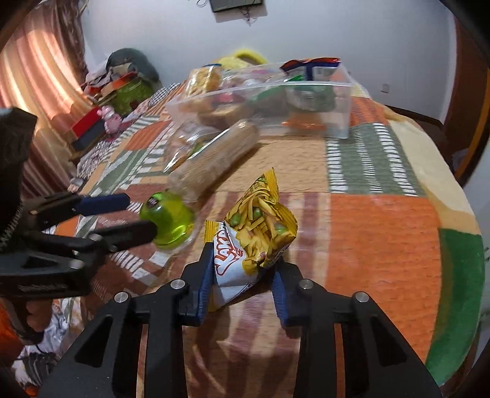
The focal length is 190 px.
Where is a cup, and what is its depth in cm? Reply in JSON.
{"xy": [167, 221], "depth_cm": 14.4}
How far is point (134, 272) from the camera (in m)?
0.138
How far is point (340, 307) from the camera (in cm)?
6.0
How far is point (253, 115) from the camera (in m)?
0.214
